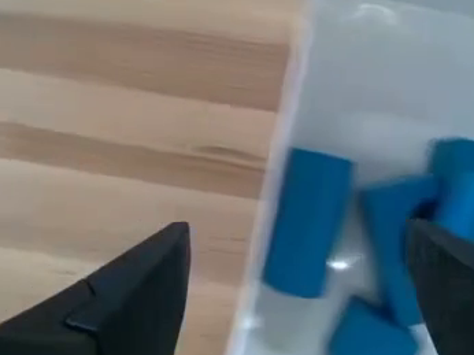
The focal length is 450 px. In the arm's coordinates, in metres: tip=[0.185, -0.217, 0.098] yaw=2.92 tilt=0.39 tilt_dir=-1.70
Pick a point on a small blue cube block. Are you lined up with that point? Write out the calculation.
Small blue cube block: pixel (371, 346)
Going straight down, the gripper lands at: (293, 212)
Gap right in the picture ≈ 0.033 m
Gap up in the picture ≈ -0.057 m
Picture right, in the arm's axes = (cos(yaw), sin(yaw)) = (cos(2.92), sin(2.92)) = (-0.976, 0.220)
Picture up, in the arm's axes = (-sin(yaw), cos(yaw)) = (-0.220, -0.976)
Move = gap right × picture right + gap up × picture up = 0.033 × (-0.976, 0.220) + (-0.057) × (-0.220, -0.976) = (-0.020, 0.063) m
New position = tip + move = (0.185, -0.217) + (-0.020, 0.063) = (0.165, -0.154) m
Length of the move = √((-0.020)² + 0.063²) = 0.066 m
Lined up (within 0.02 m)? 0.066 ≥ 0.02, so no
